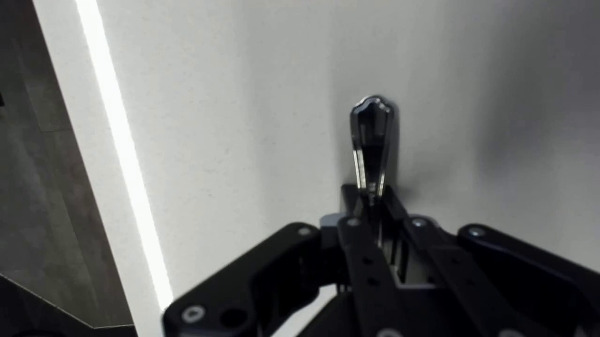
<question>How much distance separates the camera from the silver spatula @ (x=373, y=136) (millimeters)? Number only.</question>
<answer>160</answer>
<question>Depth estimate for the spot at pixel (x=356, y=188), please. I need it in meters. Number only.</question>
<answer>0.161</answer>
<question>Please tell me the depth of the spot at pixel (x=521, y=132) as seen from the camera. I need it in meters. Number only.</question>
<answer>0.162</answer>
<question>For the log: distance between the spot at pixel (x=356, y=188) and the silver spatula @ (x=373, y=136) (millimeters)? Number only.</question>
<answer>26</answer>
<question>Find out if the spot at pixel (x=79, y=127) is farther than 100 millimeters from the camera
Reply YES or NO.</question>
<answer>YES.</answer>
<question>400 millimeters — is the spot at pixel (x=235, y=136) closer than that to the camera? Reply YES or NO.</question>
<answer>YES.</answer>
